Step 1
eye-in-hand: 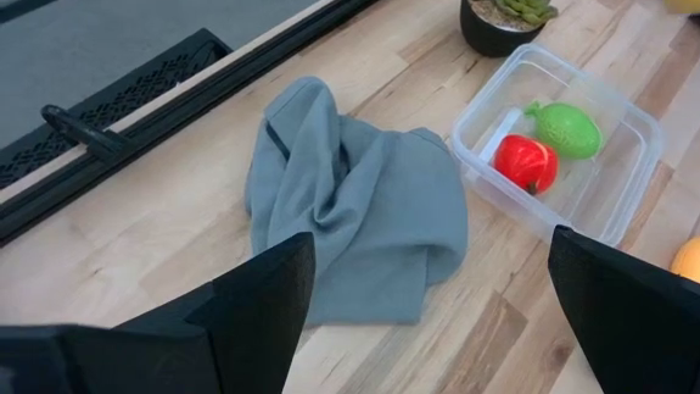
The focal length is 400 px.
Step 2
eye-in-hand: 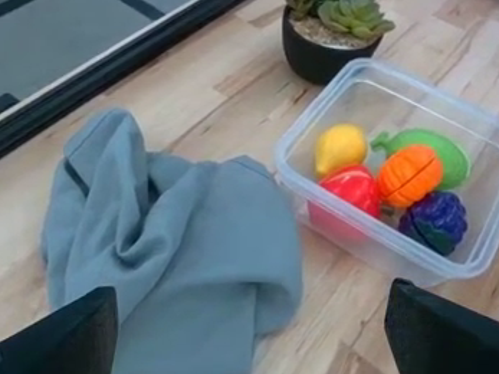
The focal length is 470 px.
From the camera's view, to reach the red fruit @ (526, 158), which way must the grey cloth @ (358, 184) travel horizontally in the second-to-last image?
right
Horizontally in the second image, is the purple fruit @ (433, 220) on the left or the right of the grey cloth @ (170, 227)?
right
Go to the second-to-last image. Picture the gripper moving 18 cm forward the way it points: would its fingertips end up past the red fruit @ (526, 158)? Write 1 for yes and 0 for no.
0
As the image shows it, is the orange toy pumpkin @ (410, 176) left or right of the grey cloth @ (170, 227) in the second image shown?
right
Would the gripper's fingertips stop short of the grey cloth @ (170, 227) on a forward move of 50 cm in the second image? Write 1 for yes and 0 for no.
0
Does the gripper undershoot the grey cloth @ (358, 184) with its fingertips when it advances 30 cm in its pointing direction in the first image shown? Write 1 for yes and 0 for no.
0
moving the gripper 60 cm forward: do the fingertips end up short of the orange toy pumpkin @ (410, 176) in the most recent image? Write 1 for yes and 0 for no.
0
